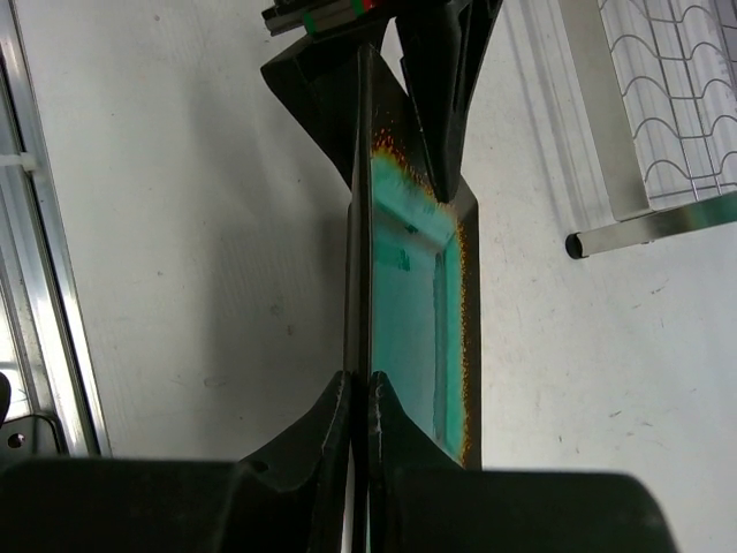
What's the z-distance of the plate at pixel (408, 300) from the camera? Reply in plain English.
That's 17.6 centimeters.
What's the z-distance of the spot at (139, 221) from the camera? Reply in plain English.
That's 24.3 centimeters.
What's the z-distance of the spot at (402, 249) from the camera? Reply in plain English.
That's 17.2 centimeters.
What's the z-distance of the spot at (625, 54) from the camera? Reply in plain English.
That's 43.5 centimeters.
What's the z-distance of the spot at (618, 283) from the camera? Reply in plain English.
That's 41.6 centimeters.
